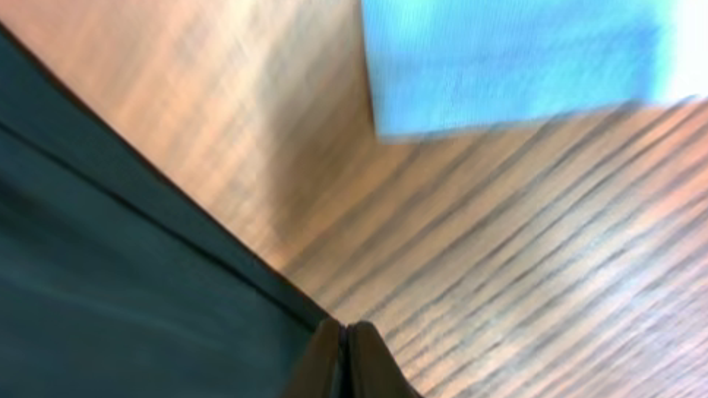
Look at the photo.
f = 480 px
Q1. Am I right that the spot at pixel <40, 363> is closer to the camera than the spot at pixel <616, 220>, or not?
A1. No

Q2. what depth is the spot at pixel <268, 306> at
In inches, please.
A2. 5.7

Q3. What's the distance to the spot at pixel <116, 196> from the camera position in inches?
A3. 5.3

Q4. What's the depth to the spot at pixel <253, 170> in inches?
A4. 5.1

